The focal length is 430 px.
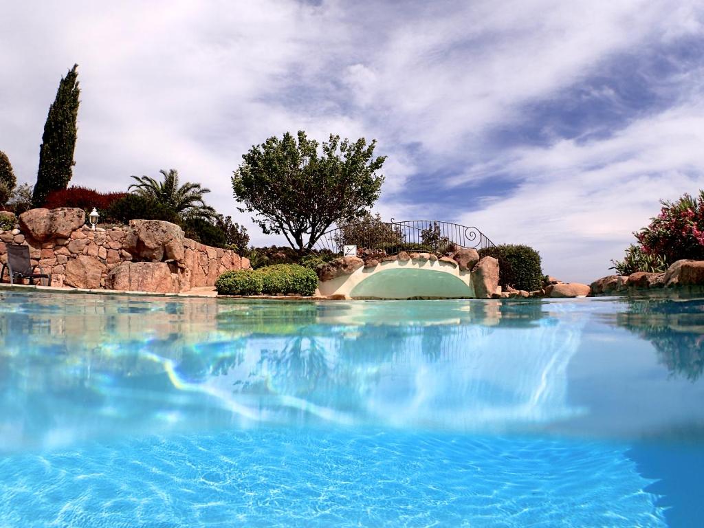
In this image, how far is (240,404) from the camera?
4367 mm

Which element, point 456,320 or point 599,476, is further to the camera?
point 456,320

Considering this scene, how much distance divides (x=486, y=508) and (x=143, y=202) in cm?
1785

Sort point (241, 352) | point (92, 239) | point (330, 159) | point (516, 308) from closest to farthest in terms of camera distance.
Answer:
point (241, 352)
point (516, 308)
point (92, 239)
point (330, 159)

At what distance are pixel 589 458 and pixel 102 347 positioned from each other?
5747mm

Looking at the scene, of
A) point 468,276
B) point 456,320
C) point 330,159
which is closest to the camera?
point 456,320

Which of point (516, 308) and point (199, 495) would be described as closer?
point (199, 495)

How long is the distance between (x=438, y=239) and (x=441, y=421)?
16.6m

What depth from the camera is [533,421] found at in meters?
4.02

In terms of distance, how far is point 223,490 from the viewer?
9.53 ft

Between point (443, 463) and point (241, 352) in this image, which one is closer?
point (443, 463)

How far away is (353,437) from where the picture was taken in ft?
12.8

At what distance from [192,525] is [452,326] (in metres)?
5.38

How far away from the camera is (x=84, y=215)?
1496 centimetres

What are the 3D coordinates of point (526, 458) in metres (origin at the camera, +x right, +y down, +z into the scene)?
(1.48, 1.65, 3.61)

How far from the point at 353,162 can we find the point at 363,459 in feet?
76.0

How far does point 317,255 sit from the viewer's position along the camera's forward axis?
19.9 metres

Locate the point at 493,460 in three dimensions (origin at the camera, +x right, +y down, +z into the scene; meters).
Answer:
(1.18, 1.63, 3.52)

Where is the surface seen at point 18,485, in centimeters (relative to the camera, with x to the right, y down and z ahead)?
(-244, 161, 310)

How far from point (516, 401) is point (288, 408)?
2309 mm

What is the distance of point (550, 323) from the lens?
7.00 meters

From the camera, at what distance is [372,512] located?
8.80 feet

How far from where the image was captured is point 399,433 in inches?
154
